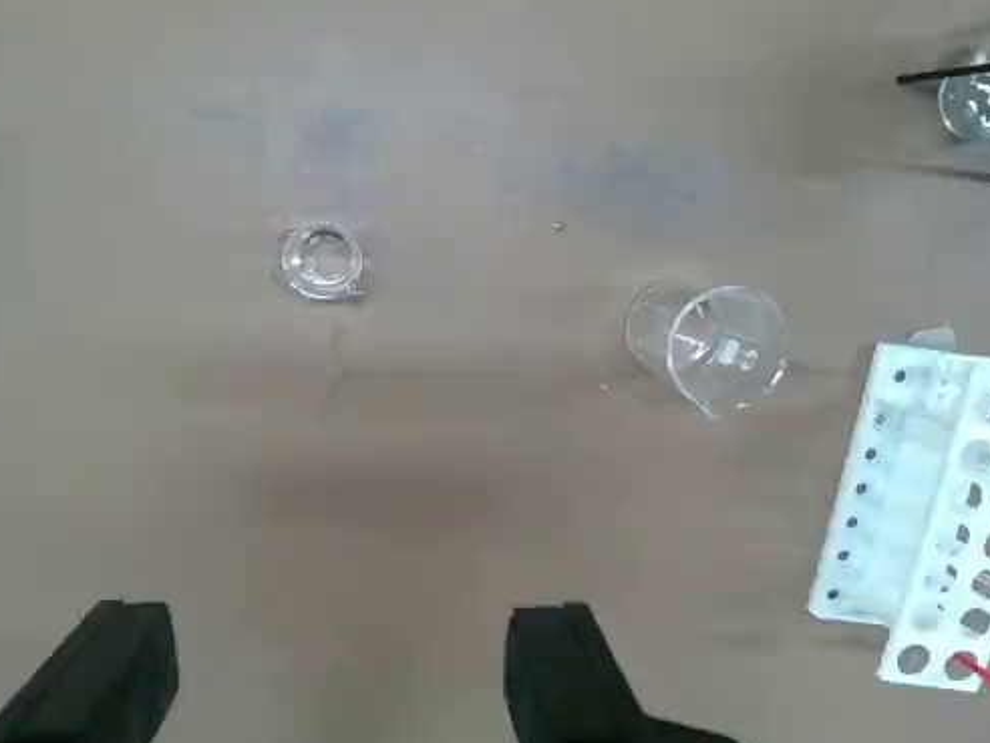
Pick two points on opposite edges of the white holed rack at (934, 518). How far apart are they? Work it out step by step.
True span ≈ 22.2 cm
Edge pixels: (891, 679), (975, 357)
Span in the image = √((975 - 891)² + (679 - 357)²) = 333 px
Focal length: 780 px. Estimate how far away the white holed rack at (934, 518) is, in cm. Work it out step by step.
Depth = focal length × true span / span in the image = 780 × 22.2 / 333 = 52.0 cm
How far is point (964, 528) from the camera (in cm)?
50.5
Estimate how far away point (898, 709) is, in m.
0.637
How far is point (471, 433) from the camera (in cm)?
58.0
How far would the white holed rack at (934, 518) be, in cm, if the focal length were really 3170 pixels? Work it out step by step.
Depth = focal length × true span / span in the image = 3170 × 22.2 / 333 = 211.3 cm
